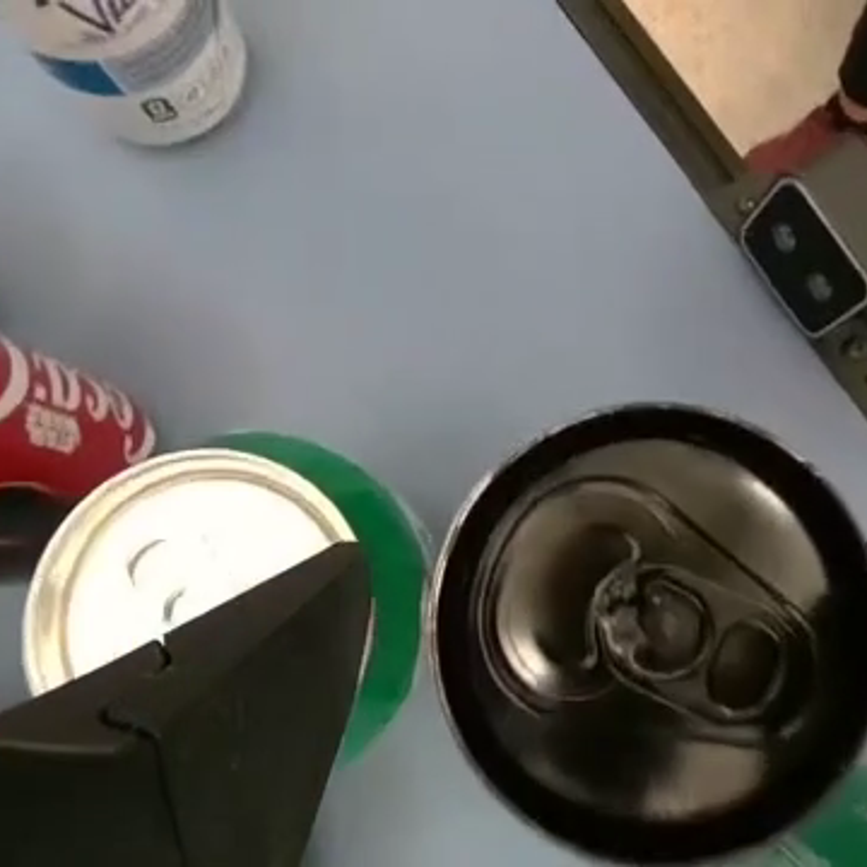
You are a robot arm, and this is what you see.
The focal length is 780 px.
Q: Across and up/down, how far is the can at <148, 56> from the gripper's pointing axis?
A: Left by 124 mm; up by 83 mm.
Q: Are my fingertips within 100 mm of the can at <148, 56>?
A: No.
